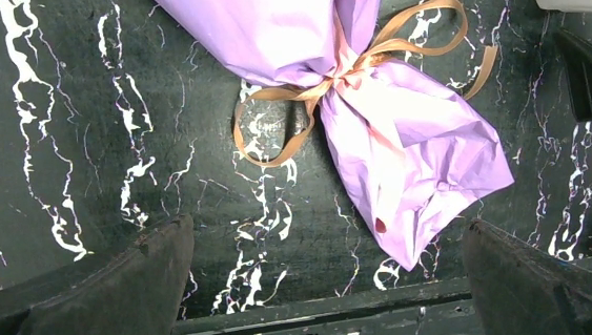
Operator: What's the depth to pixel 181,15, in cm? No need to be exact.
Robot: around 27 cm
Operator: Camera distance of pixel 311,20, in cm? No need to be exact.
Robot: around 26 cm
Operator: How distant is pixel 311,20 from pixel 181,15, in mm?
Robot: around 77 mm
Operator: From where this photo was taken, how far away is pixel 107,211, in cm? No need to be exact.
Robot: around 36 cm
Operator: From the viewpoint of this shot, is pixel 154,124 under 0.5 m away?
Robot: yes
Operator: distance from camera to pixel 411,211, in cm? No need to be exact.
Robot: around 40 cm
